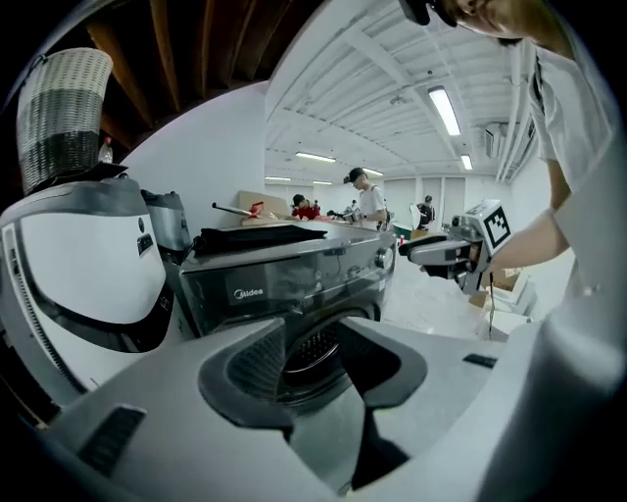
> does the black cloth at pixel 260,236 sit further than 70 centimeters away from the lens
nope
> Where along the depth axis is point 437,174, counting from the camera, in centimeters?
416.6 centimeters
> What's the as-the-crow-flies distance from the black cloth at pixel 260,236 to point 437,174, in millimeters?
6703 millimeters
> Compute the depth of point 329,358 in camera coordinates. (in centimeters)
56.7 centimeters
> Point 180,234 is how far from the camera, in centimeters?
84.8 centimeters
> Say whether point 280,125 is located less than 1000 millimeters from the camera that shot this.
nope
